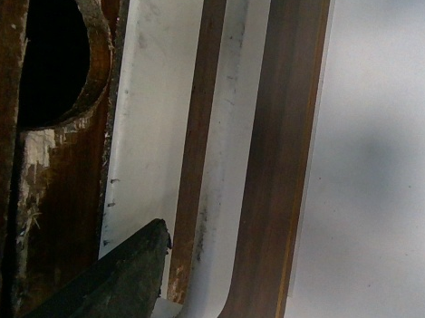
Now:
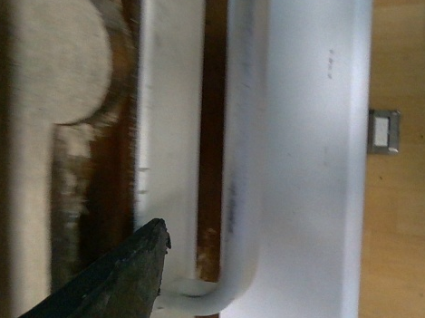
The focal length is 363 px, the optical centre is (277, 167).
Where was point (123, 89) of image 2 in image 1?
moved
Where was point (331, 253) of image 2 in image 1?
out of view
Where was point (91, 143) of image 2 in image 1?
moved
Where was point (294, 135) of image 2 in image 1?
[419, 165]
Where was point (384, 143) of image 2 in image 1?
hidden
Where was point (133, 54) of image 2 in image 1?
moved
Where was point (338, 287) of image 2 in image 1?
out of view
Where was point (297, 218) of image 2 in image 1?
[409, 262]
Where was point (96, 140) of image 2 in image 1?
moved
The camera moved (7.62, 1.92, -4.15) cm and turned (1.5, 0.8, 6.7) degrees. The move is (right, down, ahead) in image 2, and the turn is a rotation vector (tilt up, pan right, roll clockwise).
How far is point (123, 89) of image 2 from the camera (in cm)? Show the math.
In image 1: it moved, so can't triangulate
Depth ≈ 10.6 cm
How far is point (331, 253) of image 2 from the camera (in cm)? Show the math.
In image 1: out of view, so can't triangulate
Depth ≈ 27.1 cm
